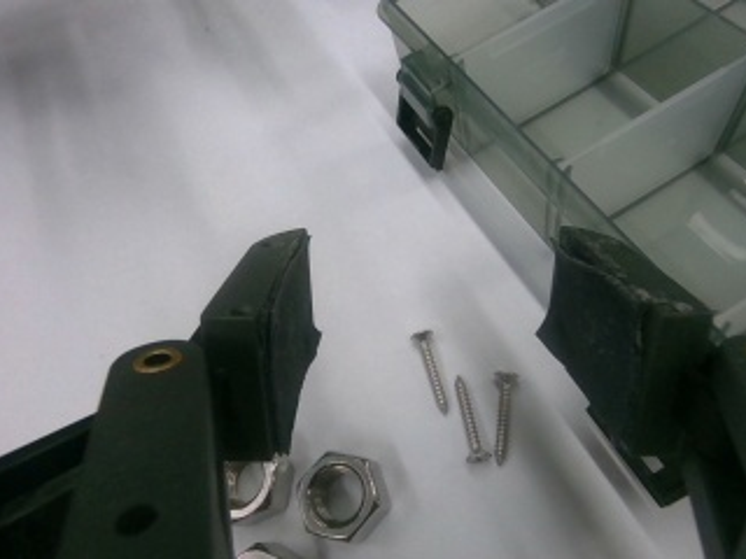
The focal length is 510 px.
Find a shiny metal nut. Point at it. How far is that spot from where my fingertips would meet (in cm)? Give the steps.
Where the fingertips would meet: pixel (435, 309), depth ≈ 11.2 cm
Shiny metal nut: pixel (350, 529), depth ≈ 12.1 cm
Ahead = object depth - fingertip depth = 12.1 - 11.2 = 0.9 cm
Right of the fingertips ≈ -2.0 cm
Down from the fingertips ≈ 5.4 cm
Distance = √(ahead² + right² + down²) = √(0.9² + (-2.0)² + 5.4²) = 5.8 cm
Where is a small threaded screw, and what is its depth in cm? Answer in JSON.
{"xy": [481, 455], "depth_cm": 13.1}
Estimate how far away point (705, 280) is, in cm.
14.3
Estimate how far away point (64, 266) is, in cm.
20.0
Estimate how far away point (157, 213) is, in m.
0.202
